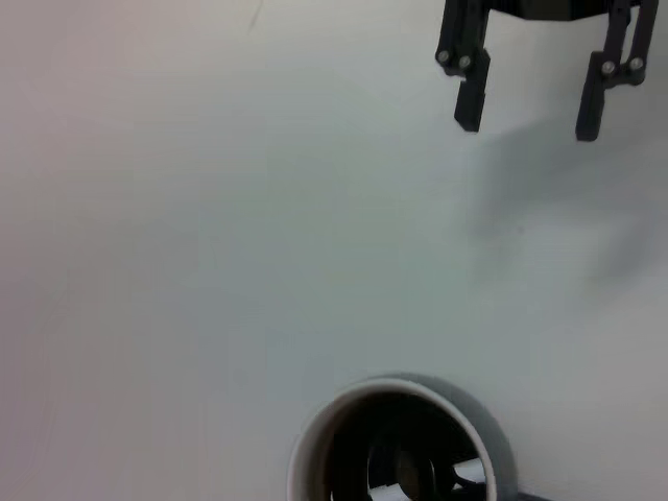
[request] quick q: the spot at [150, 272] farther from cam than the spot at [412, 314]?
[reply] Yep.
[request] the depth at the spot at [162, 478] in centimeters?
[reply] Approx. 35.6 cm.
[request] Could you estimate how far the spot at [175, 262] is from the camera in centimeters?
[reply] Approx. 39.1 cm.
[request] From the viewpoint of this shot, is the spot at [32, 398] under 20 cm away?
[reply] Nope.
